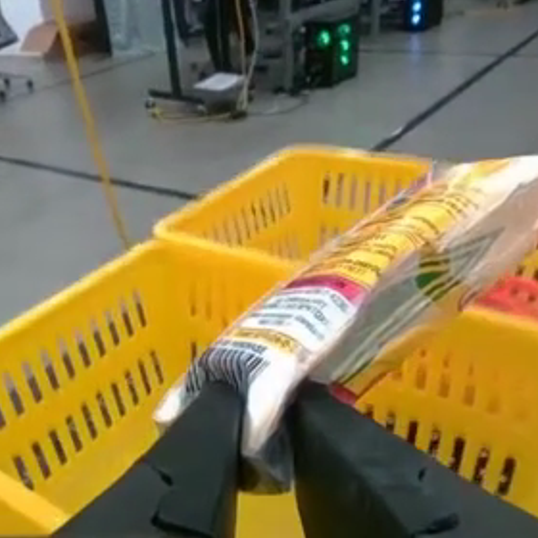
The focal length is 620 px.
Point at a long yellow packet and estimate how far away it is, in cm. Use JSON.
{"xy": [408, 268], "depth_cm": 11.8}
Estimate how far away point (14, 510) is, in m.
0.120
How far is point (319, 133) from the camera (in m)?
3.617
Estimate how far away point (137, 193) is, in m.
3.176
